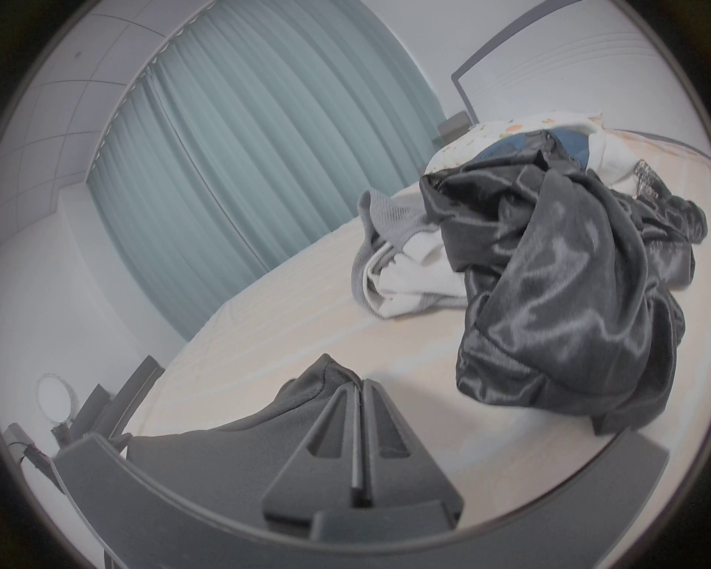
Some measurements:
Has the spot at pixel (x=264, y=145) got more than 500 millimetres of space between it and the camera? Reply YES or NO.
YES.
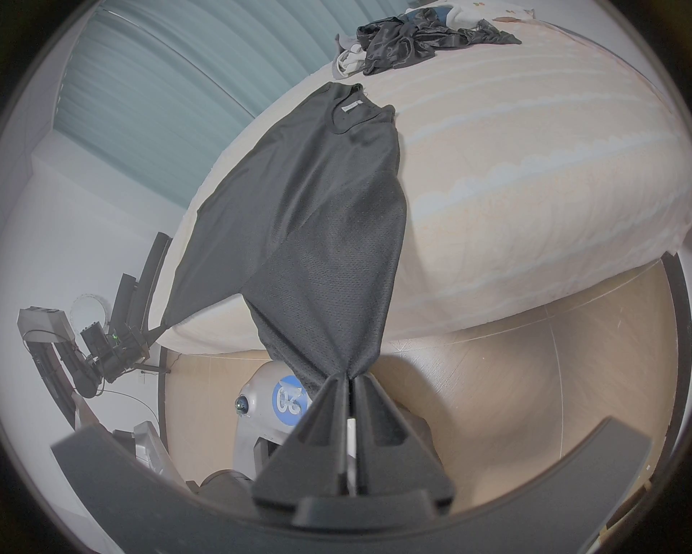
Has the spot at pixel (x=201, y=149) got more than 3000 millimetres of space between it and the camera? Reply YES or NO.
NO.
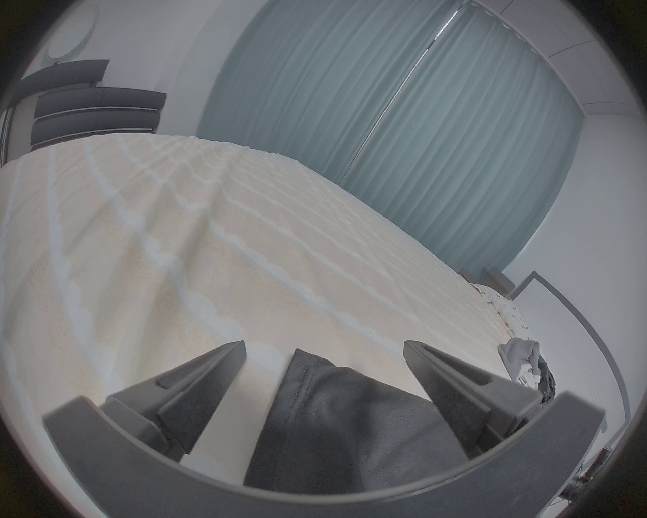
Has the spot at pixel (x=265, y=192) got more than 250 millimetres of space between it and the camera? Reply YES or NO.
YES.
